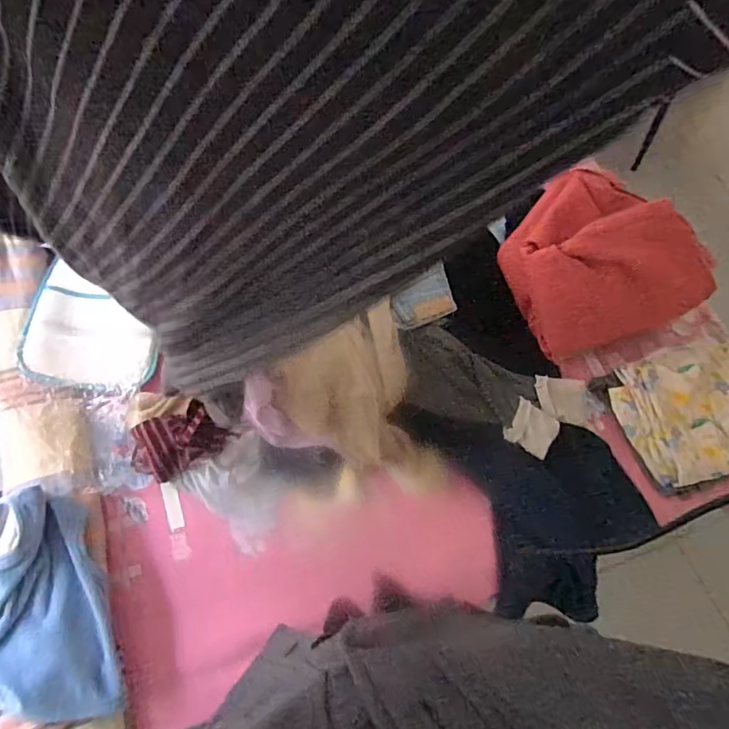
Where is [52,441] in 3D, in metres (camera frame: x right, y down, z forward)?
(-0.466, 0.116, 0.750)

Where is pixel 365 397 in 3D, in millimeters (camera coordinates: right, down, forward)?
(0, 50, 786)

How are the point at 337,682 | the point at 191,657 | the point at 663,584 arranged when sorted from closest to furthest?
the point at 337,682, the point at 191,657, the point at 663,584

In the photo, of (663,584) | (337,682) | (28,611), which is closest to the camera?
(337,682)

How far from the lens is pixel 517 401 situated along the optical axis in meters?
0.878

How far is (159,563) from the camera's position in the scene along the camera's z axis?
77.2 cm

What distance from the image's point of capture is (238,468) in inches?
31.84

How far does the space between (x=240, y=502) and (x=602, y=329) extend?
0.675m

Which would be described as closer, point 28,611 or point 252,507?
point 28,611

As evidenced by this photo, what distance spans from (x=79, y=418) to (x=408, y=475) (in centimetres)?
52.1

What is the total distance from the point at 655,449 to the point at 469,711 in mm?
802

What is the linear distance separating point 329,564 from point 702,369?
0.714m

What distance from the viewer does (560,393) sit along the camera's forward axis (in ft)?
3.002

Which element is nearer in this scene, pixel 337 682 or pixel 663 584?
pixel 337 682

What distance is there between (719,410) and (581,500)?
294 mm

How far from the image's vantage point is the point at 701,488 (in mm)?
874

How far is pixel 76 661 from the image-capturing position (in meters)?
0.642

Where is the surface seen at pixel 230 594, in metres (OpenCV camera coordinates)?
(-0.204, 0.350, 0.782)

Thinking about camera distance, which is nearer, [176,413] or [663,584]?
[176,413]

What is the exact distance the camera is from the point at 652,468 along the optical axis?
88.5 cm

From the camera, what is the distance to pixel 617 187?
33.09 inches

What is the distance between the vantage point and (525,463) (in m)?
0.862

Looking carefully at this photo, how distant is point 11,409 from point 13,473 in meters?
0.095
